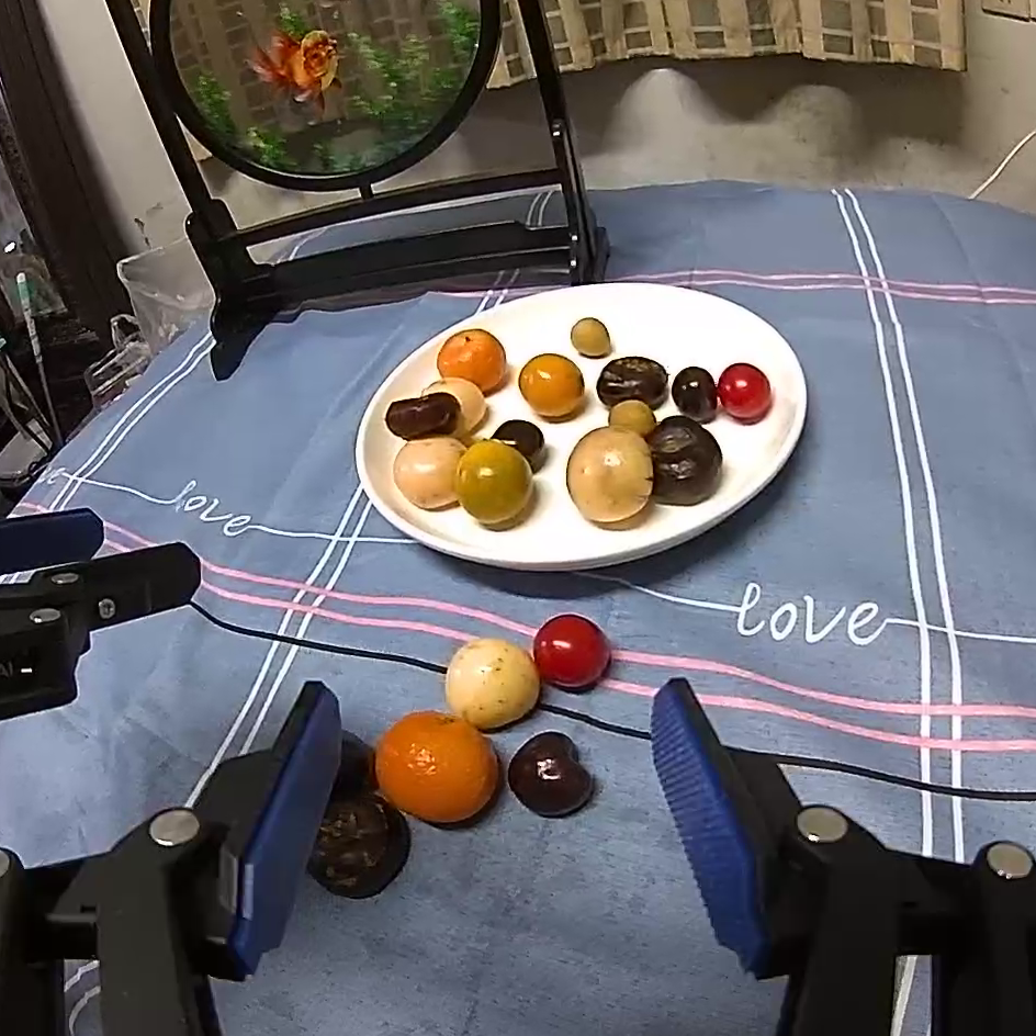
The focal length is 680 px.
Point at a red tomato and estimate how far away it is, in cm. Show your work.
Position in the image: (572, 651)
Edge pixels: (537, 635), (604, 669)
Span in the image = sqrt((604 - 537)^2 + (669 - 635)^2) = 75 px
Actual span: about 3.1 cm
Depth = focal length * actual span / span in the image = 680 * 3.1 / 75 = 28.1 cm
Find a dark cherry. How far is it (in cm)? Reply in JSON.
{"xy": [548, 775], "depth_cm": 23.5}
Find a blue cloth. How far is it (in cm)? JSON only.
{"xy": [999, 572], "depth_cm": 24.3}
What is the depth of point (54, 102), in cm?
110.1
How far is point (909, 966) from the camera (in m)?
0.16
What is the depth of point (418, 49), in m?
0.41
